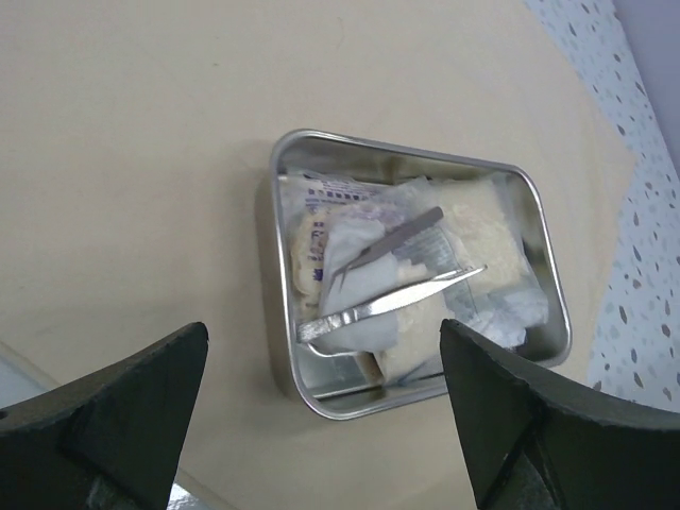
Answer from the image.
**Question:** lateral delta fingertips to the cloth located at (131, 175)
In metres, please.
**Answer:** left: 0.108 m

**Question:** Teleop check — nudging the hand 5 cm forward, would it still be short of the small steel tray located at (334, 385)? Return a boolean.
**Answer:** false

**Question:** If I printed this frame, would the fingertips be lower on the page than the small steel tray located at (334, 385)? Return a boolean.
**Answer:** false

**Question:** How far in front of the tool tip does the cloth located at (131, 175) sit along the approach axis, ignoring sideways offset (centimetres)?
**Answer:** 10.2 cm

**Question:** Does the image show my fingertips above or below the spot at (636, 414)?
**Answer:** above

